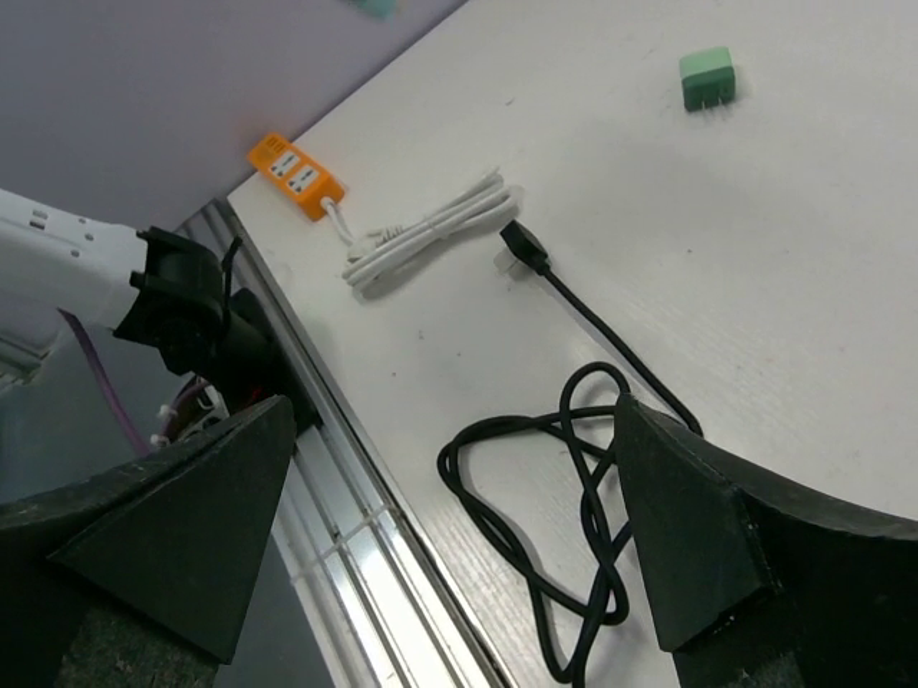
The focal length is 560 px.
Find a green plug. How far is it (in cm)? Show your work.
Pixel: (709, 75)
Edge pixels: (701, 52), (713, 105)
Size in the image = sqrt((713 - 701)^2 + (105 - 52)^2) = 54 px
Physical size ≈ 4.7 cm
Distance = focal length * physical size / size in the image = 560 * 4.7 / 54 = 48.7 cm
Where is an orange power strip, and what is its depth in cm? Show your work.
Pixel: (294, 172)
Edge pixels: (281, 191), (310, 160)
Size in the image = sqrt((310 - 281)^2 + (191 - 160)^2) = 42 px
Physical size ≈ 4.8 cm
Distance = focal length * physical size / size in the image = 560 * 4.8 / 42 = 64.0 cm
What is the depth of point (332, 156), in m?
0.67
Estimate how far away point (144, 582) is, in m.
0.08
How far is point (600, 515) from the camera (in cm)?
31.6
